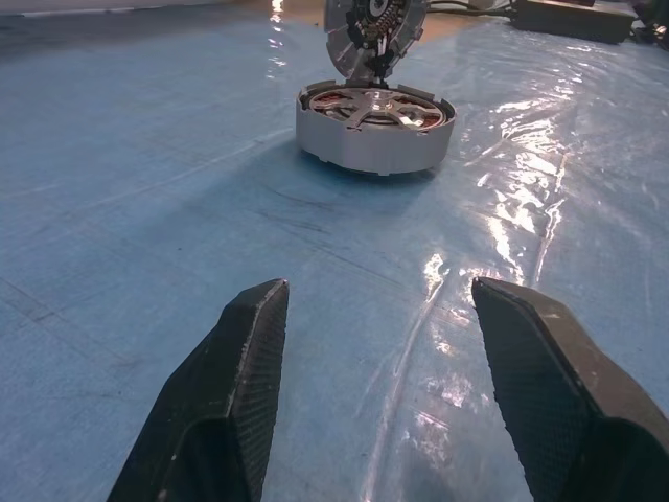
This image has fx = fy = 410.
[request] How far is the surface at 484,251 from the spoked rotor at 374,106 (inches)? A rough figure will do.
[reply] 4
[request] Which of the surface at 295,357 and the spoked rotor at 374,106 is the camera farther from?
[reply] spoked rotor at 374,106
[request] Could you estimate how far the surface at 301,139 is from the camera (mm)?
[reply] 235
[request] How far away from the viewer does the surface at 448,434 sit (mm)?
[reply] 112
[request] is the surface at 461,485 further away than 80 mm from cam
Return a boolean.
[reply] True
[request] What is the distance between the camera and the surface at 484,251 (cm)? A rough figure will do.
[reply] 18
